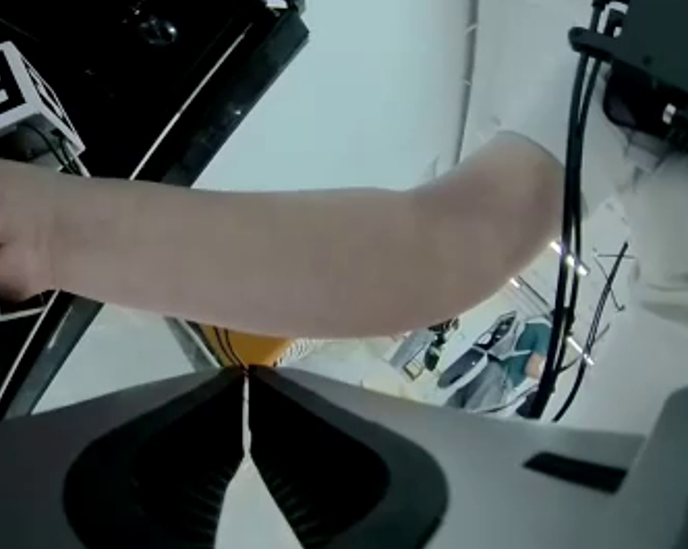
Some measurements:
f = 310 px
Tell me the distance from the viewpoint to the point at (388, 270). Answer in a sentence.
Along the camera's viewing axis, the point at (388, 270) is 17.4 cm out.
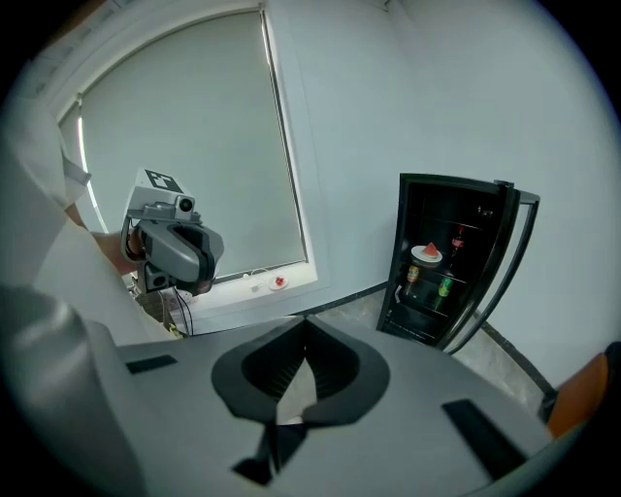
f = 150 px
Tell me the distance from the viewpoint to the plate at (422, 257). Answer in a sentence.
Along the camera's viewing axis, the plate at (422, 257) is 58.1 cm out.
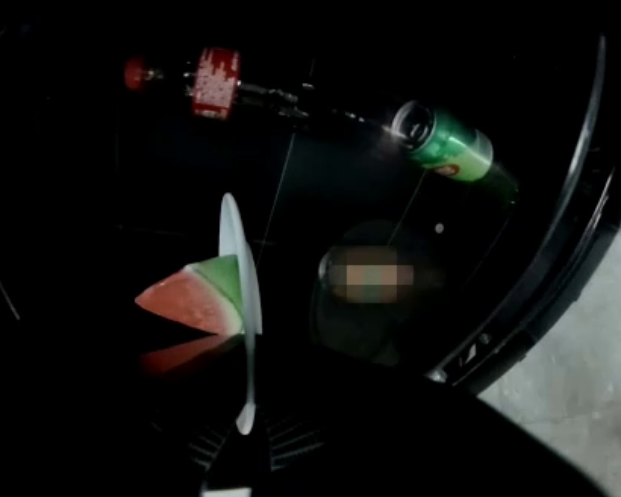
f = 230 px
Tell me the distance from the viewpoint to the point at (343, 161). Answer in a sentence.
Along the camera's viewing axis, the point at (343, 161) is 24.6 cm out.
